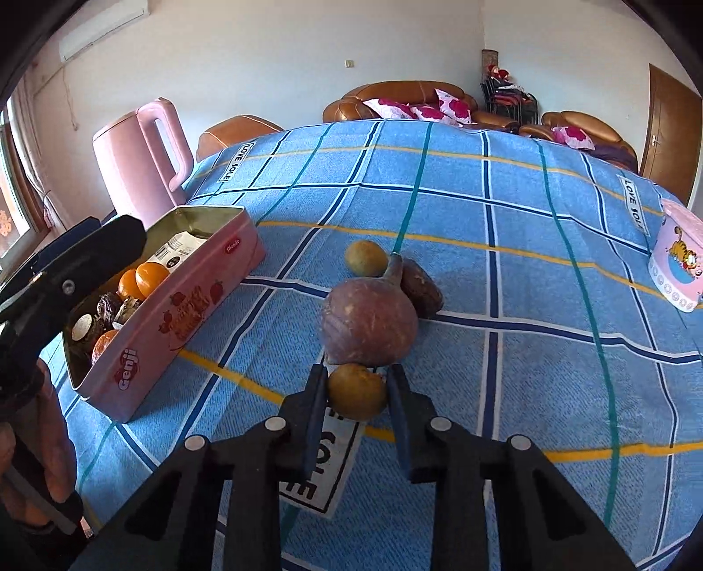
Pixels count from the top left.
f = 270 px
Prompt: Is it the spot at (189, 369) or the spot at (326, 317) that's farther from the camera?
Response: The farther one is the spot at (189, 369).

Prompt: Is the spot at (146, 296) nearer to the camera than the spot at (256, 181), or the other way round?
Response: The spot at (146, 296), it seems.

Prompt: Is it more than 10 centimeters from the camera to the spot at (412, 216)? (Y/N)
Response: Y

